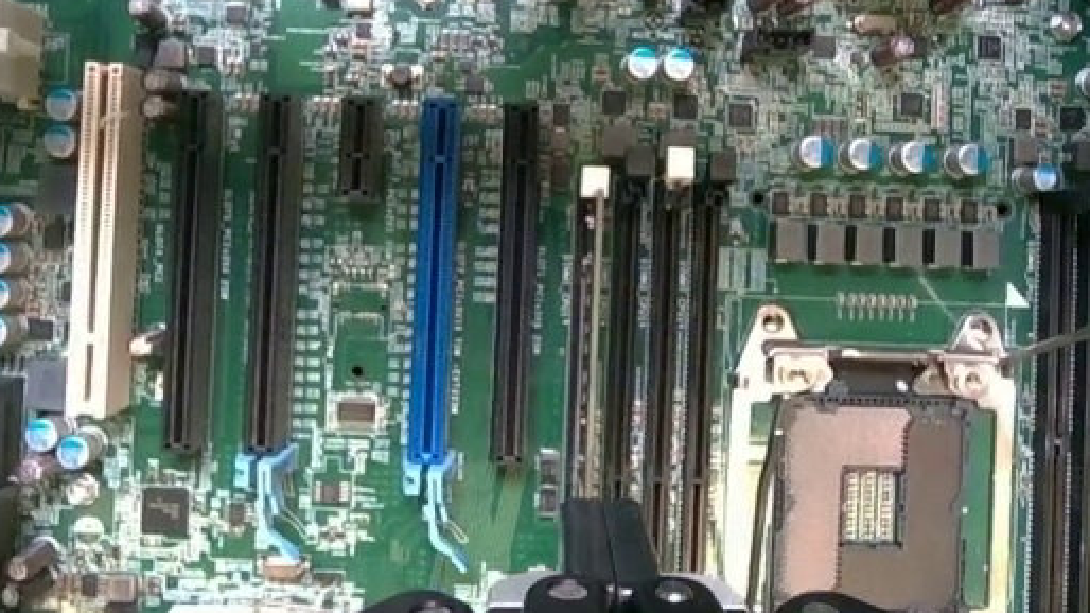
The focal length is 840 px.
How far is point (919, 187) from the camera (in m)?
0.22
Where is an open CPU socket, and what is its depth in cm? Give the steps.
Location: (887, 484)
Edges: (726, 469), (1010, 481)
Apparent size = √((1010 - 726)² + (481 - 469)²) = 284 px
Real size ≈ 7.6 cm
Depth = focal length · real size / apparent size = 840 · 7.6 / 284 = 22.5 cm
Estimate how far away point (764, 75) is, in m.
0.22
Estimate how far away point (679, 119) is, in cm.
22.0
